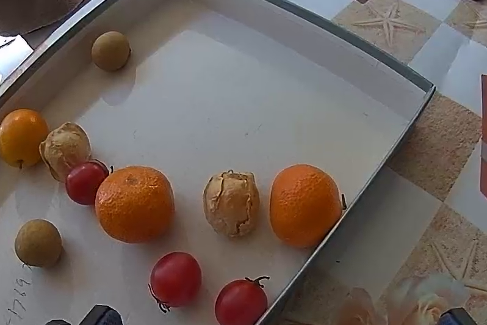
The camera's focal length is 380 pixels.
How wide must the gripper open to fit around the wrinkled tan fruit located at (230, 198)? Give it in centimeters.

2.6 centimeters.

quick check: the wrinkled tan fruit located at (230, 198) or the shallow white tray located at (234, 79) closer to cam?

The wrinkled tan fruit.

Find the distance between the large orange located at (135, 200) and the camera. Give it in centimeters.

15.6 centimeters.

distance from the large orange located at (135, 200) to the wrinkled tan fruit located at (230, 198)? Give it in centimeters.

4.2 centimeters.

